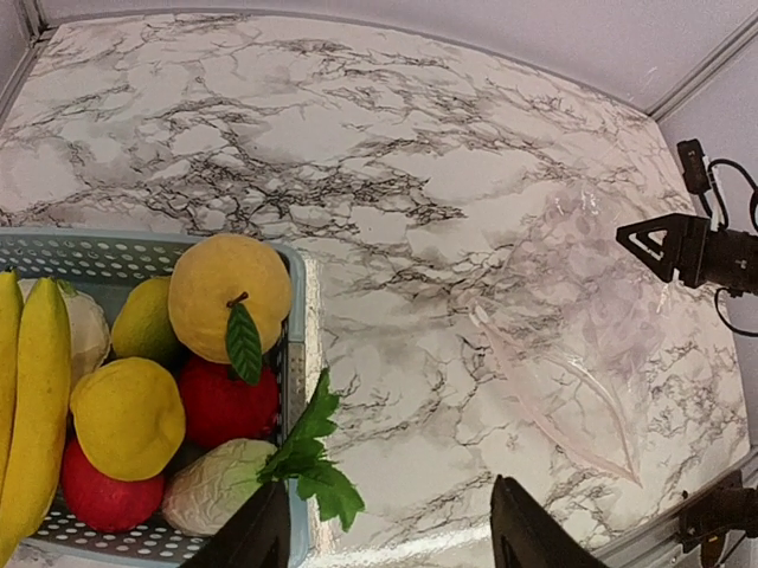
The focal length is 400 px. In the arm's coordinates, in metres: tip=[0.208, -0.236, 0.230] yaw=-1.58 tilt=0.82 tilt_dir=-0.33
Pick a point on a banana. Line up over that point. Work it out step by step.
Banana: at (43, 383)
Spot straight below the gripper: (325, 466)
Offset right in the image ≈ -0.164 m
Offset up in the image ≈ 0.028 m
Image right, in the arm's axes = (cos(yaw), sin(yaw)) = (cos(-1.58), sin(-1.58)) = (-0.009, -1.000)
Image up, in the arm's axes = (-sin(yaw), cos(yaw)) = (1.000, -0.009)
Move = offset right * image right + offset up * image up = -0.164 * (-0.009, -1.000) + 0.028 * (1.000, -0.009) = (0.029, 0.164) m
New position = tip + move = (0.208, -0.236) + (0.029, 0.164) = (0.237, -0.072) m
Length of the move = sqrt(0.029^2 + 0.164^2) = 0.167 m
Already lined up (within 0.02 m)? 0.167 >= 0.02, so no
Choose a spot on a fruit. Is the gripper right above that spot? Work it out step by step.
Fruit: at (127, 411)
Spot straight below the gripper: (325, 466)
Offset right in the image ≈ -0.104 m
Offset up in the image ≈ 0.020 m
Image right, in the arm's axes = (cos(yaw), sin(yaw)) = (cos(-1.58), sin(-1.58)) = (-0.009, -1.000)
Image up, in the arm's axes = (-sin(yaw), cos(yaw)) = (1.000, -0.009)
Move = offset right * image right + offset up * image up = -0.104 * (-0.009, -1.000) + 0.020 * (1.000, -0.009) = (0.021, 0.104) m
New position = tip + move = (0.208, -0.236) + (0.021, 0.104) = (0.229, -0.132) m
Length of the move = sqrt(0.021^2 + 0.104^2) = 0.106 m
Lined up (within 0.02 m)? 0.106 >= 0.02, so no
